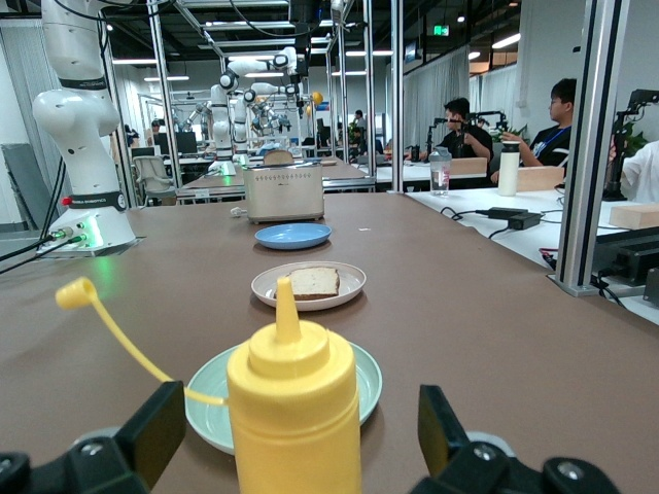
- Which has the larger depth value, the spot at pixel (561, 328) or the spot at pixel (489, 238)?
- The spot at pixel (489, 238).
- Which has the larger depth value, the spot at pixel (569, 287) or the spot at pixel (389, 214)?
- The spot at pixel (389, 214).
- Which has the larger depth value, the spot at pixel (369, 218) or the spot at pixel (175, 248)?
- The spot at pixel (369, 218).
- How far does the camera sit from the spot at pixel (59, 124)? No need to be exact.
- About 90 centimeters.
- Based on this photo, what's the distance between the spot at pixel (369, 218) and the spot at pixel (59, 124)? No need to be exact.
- About 86 centimeters.
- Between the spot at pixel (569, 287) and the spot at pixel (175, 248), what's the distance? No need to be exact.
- About 88 centimeters.
